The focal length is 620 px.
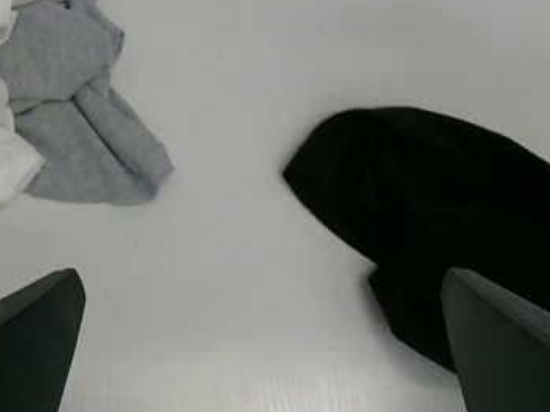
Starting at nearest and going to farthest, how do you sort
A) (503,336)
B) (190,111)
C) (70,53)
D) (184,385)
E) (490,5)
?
(503,336) → (184,385) → (70,53) → (190,111) → (490,5)

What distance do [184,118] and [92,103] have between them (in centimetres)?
6.3

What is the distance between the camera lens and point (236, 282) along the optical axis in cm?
39.7

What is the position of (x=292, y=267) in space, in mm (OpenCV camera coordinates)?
(11, 40, 408)

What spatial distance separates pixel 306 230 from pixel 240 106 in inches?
4.00

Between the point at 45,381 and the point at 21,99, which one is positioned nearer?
the point at 45,381

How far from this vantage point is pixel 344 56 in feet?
1.573

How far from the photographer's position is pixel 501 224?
0.416 meters

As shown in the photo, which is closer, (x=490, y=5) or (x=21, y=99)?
(x=21, y=99)

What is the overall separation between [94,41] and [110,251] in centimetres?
13.8

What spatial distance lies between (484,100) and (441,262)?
0.518 feet

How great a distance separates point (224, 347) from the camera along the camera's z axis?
14.98 inches

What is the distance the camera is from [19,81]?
0.387 metres

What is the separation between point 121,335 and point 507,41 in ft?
1.267

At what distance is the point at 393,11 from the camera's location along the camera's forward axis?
1.658ft

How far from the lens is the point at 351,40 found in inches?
19.12

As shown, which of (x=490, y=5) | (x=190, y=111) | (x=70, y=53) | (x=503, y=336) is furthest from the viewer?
(x=490, y=5)

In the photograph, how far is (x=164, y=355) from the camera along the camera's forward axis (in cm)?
37.2

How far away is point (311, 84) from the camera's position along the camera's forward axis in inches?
18.24

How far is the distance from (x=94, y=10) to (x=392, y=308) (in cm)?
28.4

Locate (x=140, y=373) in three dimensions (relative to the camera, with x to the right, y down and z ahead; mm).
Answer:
(-80, 99, 366)

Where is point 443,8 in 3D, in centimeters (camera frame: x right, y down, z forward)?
(14.0, -16.4, 51.7)

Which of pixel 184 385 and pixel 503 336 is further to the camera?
pixel 184 385
